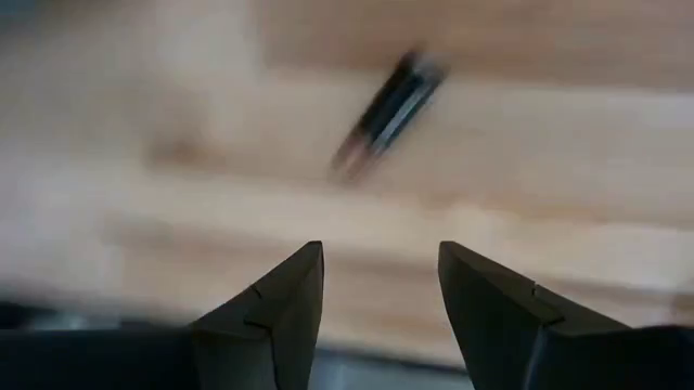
In three-dimensional space, how far apart are the point at column 392, row 347 and the point at column 142, row 208? (in millimeters) Tell me briefly.
About 171 mm.

Could you estimate how far the point at column 637, row 181 is from the camera? (in millimeters) Tell me briefly.
124 mm or so.

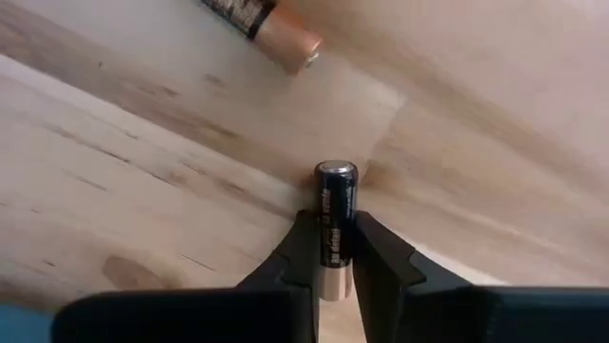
In three-dimensional space, how far apart are the point at column 324, row 117 and the point at column 455, row 54? (in millimeters) Tell me briefly.
About 47 mm.

Could you estimate how far the point at column 378, row 252 is from the camera? (in millimeters) Tell me briefly.
74 mm or so.

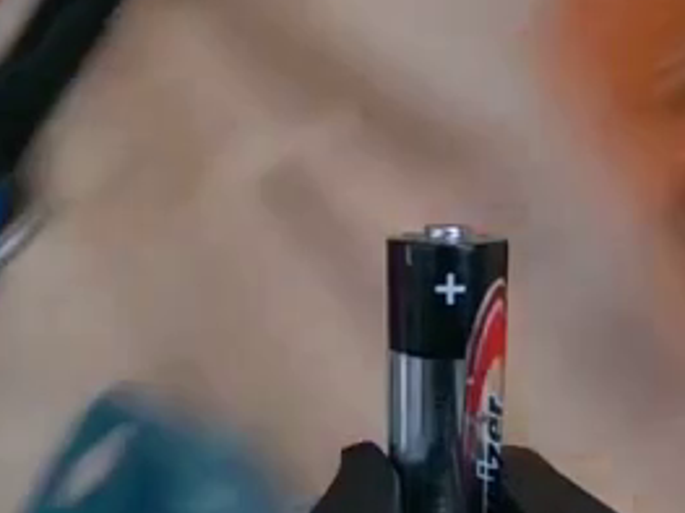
In three-dimensional space, how far apart are the point at column 418, row 477 and the point at column 199, row 462? (in millimeters) Tell me briefly.
About 312 mm.

Could you estimate how far the point at column 418, row 477 is from the camera? (in millimeters) Tell me briefly.
95 mm or so.

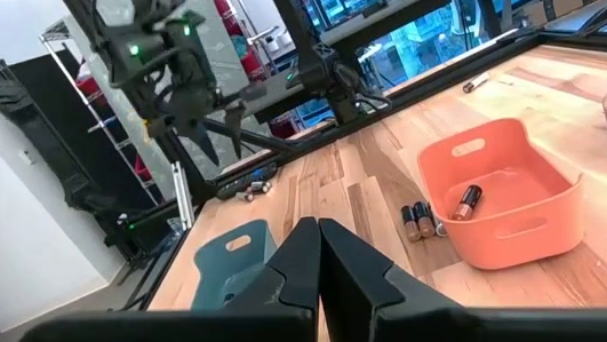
In three-dimensional space, how far apart are the point at column 152, row 212 and the point at column 534, row 134? (in millimeters) Tell me briefly.
About 752 mm.

Could you estimate how far the point at column 600, row 334 is from the camera? (in millimeters) Tell me briefly.
36 mm or so.

